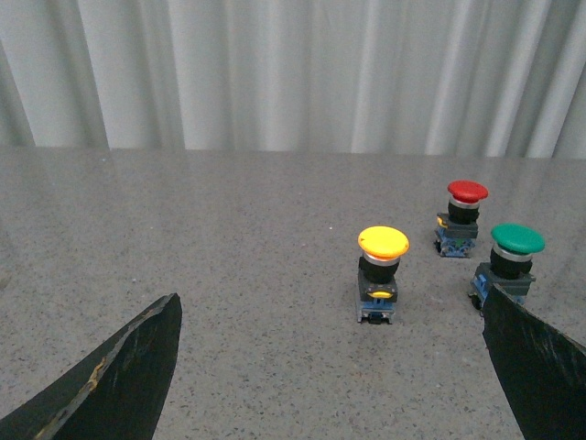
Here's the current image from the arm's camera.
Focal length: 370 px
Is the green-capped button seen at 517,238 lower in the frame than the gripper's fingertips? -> no
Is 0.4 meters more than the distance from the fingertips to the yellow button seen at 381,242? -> yes
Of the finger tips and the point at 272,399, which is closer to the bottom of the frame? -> the point at 272,399
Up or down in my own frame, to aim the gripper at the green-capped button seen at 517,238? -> down
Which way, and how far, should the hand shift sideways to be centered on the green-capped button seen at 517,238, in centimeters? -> right by 16.7
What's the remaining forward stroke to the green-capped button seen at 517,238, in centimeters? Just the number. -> 16.2
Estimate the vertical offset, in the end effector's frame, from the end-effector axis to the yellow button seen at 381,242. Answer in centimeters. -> down by 7.8
